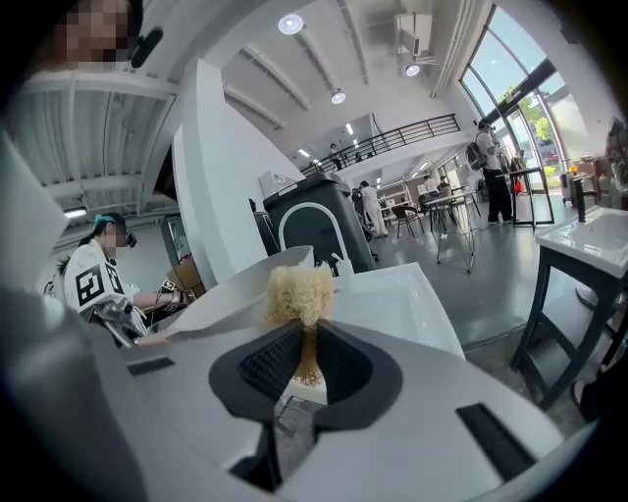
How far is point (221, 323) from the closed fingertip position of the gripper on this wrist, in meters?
0.10

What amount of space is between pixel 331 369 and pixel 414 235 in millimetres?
3283

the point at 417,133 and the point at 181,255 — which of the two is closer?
the point at 181,255

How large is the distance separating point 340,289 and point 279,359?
0.51 metres

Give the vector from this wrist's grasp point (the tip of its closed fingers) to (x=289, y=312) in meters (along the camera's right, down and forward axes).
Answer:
(-0.010, -0.003, 0.000)

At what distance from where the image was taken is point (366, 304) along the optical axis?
39.9cm

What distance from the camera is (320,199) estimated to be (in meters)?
0.84

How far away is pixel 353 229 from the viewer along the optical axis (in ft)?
2.83

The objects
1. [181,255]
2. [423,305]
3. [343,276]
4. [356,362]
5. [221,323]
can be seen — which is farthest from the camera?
[181,255]

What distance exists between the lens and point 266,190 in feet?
7.16

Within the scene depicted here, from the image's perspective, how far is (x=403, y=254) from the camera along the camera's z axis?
2.06m

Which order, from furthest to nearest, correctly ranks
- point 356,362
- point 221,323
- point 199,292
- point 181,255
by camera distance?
point 181,255 → point 199,292 → point 221,323 → point 356,362

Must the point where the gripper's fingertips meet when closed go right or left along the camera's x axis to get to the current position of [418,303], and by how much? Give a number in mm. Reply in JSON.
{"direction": "right", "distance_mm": 262}

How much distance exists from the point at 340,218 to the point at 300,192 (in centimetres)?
27.5

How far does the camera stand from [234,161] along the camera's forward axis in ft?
2.42

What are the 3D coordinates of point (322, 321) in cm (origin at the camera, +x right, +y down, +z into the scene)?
(0.7, 5.4, 10.0)

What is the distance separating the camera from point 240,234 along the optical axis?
70.1 cm

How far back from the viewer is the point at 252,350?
0.06 m

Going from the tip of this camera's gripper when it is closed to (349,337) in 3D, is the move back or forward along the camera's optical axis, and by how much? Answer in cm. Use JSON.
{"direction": "back", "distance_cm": 3.1}

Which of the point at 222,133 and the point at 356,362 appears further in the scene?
the point at 222,133

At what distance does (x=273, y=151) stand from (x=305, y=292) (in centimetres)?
356.3

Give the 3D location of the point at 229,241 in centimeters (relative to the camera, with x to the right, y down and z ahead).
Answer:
(-38.6, -2.4, 63.2)

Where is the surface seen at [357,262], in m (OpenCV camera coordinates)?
(0.271, 0.093, 0.861)

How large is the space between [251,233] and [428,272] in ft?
5.53

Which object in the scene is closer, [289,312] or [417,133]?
[289,312]

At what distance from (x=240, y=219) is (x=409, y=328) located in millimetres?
803

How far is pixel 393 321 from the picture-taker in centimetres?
28.5
